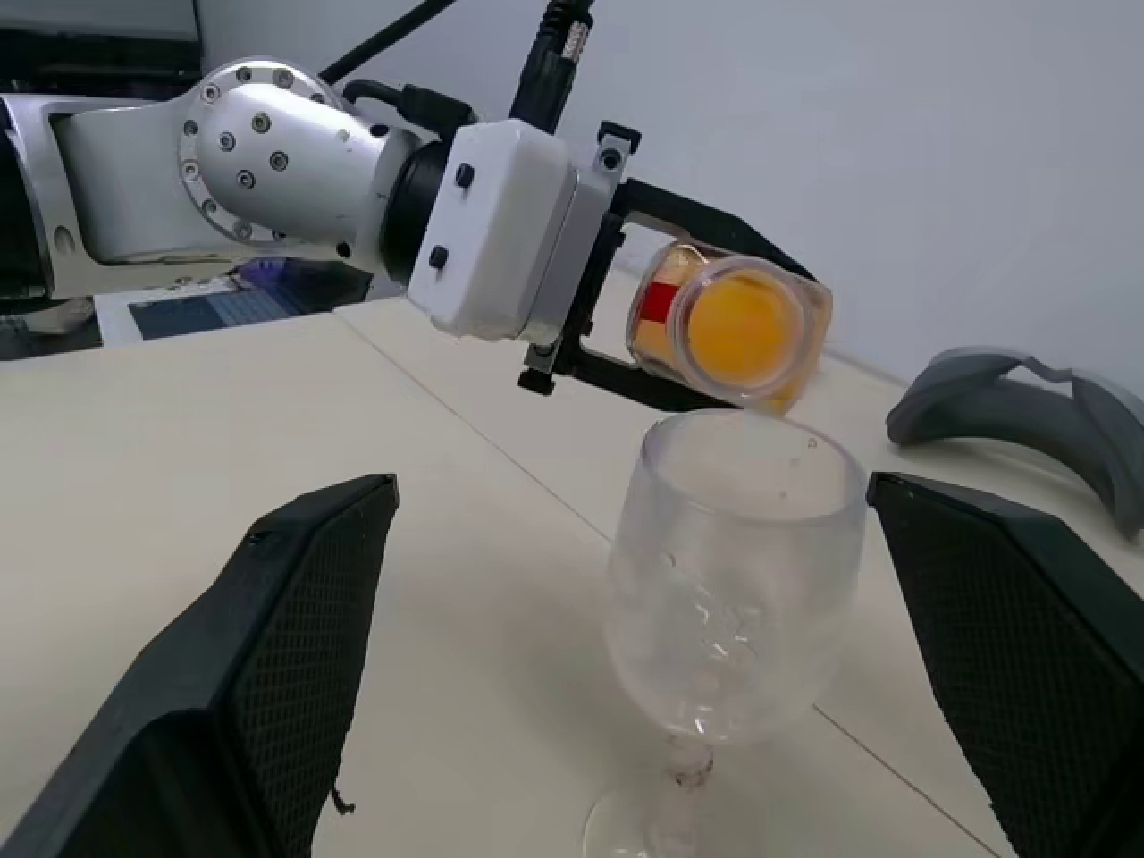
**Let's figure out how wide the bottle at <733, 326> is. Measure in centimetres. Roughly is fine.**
~4 centimetres

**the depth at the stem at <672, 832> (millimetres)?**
~262 millimetres

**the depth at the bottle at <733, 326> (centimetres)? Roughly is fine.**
~19 centimetres

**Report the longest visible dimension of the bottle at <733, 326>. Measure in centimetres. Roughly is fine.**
~5 centimetres

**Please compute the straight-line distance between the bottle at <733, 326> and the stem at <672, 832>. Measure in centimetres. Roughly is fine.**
~19 centimetres

